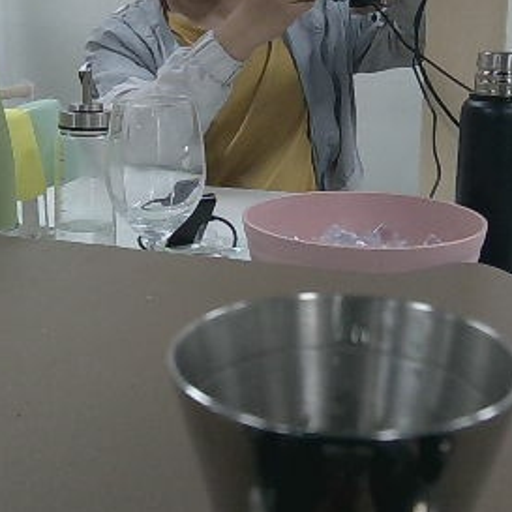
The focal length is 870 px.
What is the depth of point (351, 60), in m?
1.420
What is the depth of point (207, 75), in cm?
120.5
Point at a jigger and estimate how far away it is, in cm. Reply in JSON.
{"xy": [346, 415], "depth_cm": 13.8}
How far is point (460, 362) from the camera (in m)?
0.128
